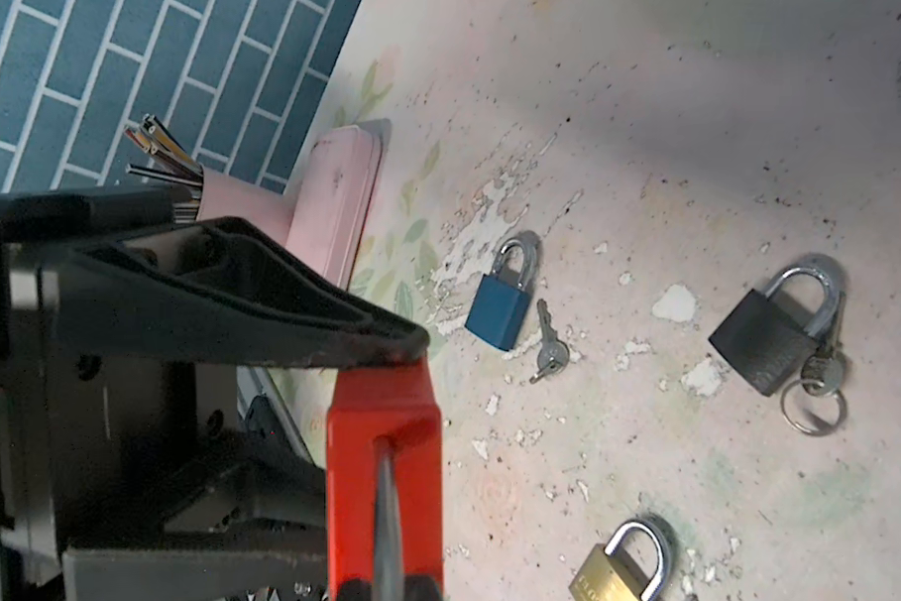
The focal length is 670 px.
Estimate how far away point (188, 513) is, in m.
0.170
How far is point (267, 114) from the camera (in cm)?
77.6
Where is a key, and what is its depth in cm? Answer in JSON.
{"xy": [552, 355], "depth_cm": 37.2}
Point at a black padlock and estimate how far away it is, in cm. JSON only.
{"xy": [763, 342], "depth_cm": 27.2}
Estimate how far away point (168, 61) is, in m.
0.709
